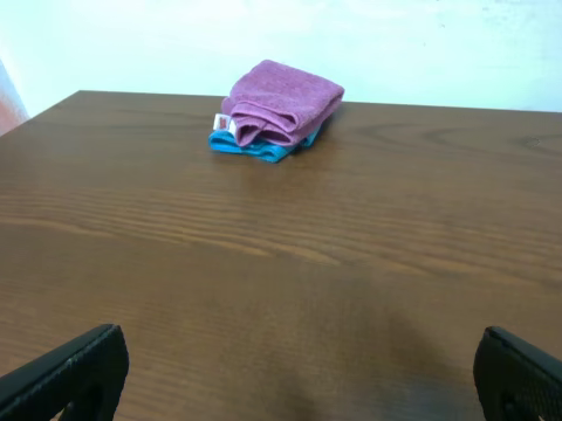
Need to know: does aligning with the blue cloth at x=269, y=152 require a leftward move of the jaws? yes
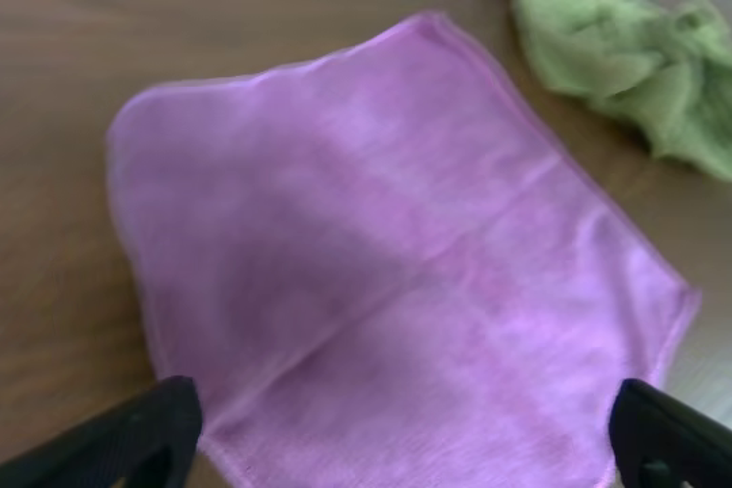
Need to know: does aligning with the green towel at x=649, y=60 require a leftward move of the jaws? no
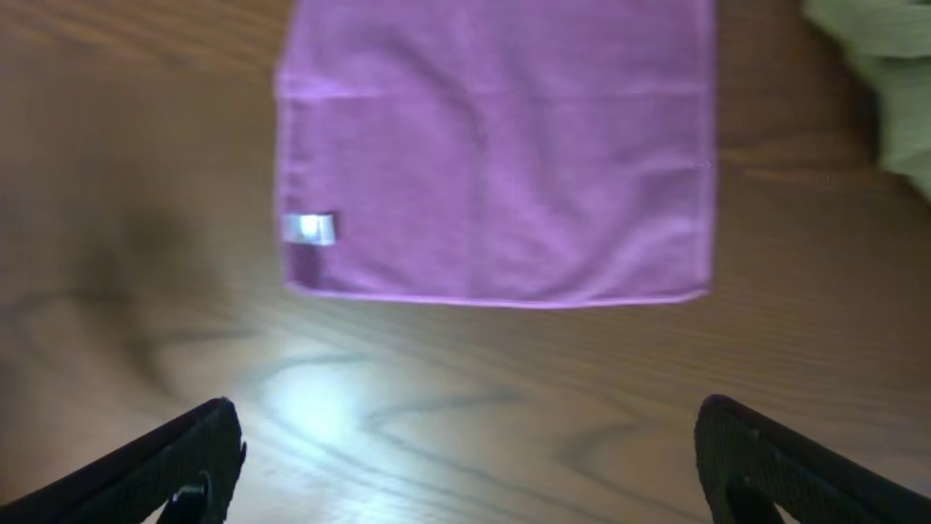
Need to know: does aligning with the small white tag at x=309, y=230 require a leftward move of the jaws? yes
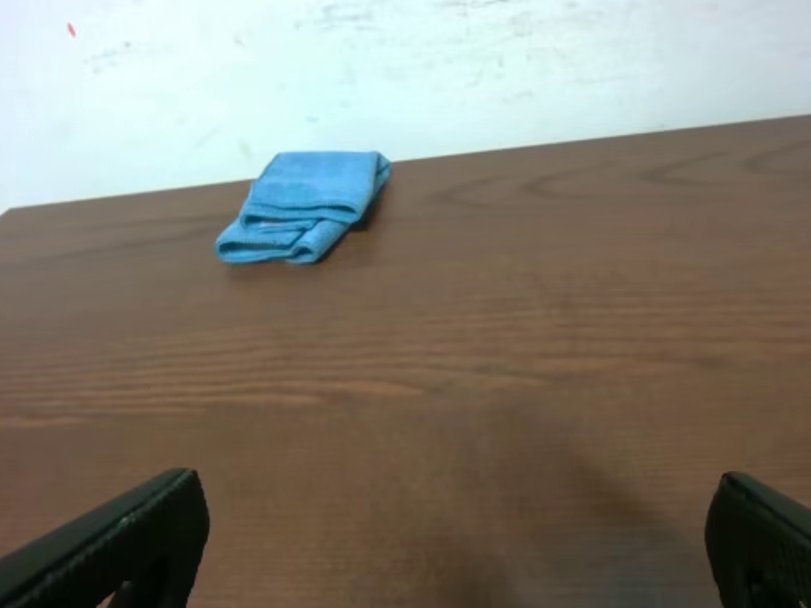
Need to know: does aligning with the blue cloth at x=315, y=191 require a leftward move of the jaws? yes
